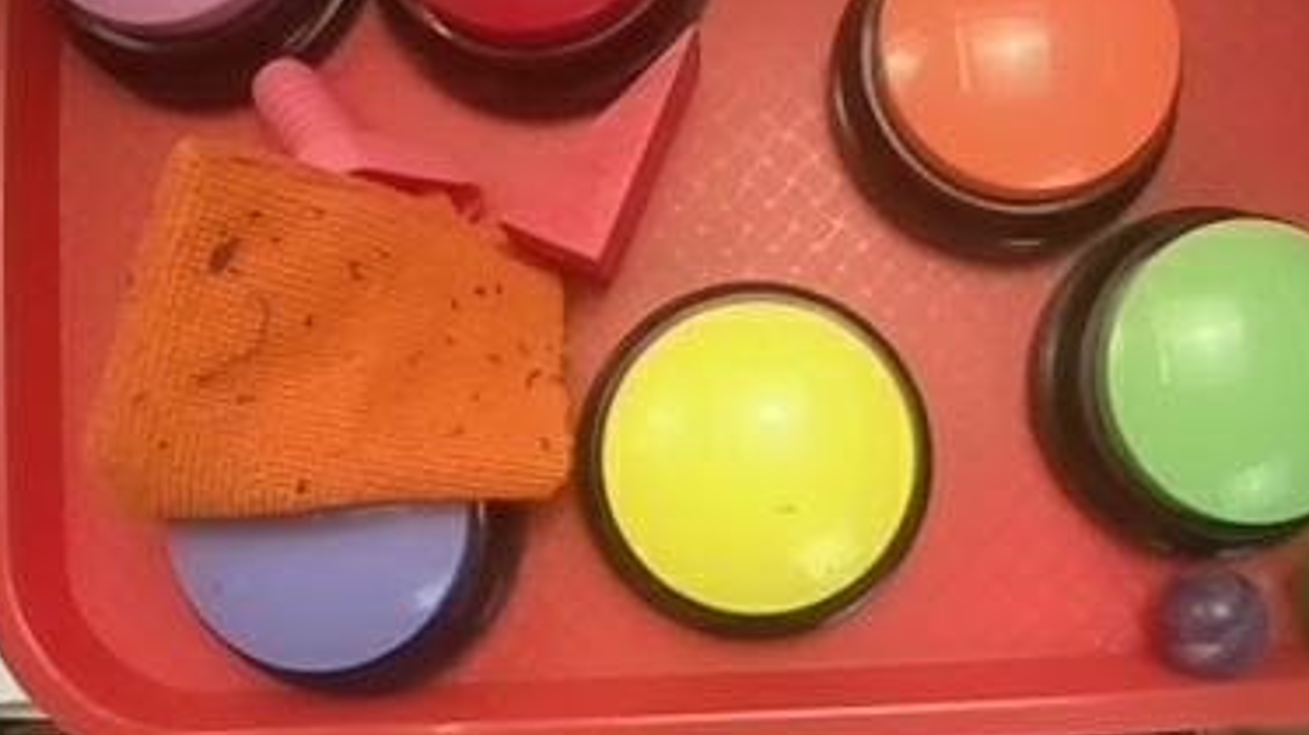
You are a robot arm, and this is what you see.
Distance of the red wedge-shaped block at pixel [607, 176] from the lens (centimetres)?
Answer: 28.7 cm
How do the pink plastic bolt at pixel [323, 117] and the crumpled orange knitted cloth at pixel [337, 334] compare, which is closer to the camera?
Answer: the crumpled orange knitted cloth
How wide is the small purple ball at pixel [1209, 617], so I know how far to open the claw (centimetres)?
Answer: 2.8 cm
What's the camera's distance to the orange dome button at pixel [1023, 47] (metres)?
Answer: 0.273 m
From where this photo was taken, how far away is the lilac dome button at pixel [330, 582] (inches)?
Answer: 11.0 in
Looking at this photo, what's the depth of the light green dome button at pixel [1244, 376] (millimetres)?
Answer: 273 mm
